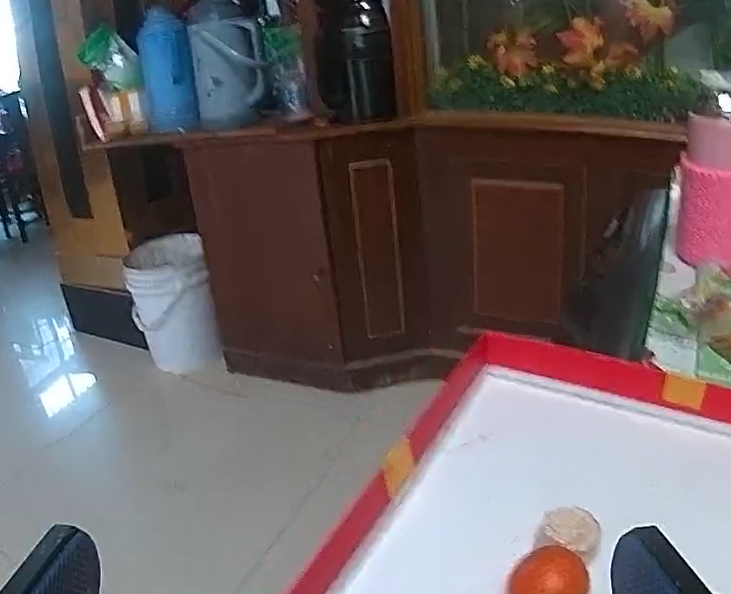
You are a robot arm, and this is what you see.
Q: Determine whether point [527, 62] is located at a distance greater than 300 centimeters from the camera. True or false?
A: false
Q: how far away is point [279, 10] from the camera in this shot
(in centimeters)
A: around 164.1 centimeters
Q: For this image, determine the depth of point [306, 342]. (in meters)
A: around 1.686 meters
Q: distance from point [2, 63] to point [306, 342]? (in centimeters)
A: around 373.5 centimeters
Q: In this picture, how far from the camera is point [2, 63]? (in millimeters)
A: around 3736 millimeters
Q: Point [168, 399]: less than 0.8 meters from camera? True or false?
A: false
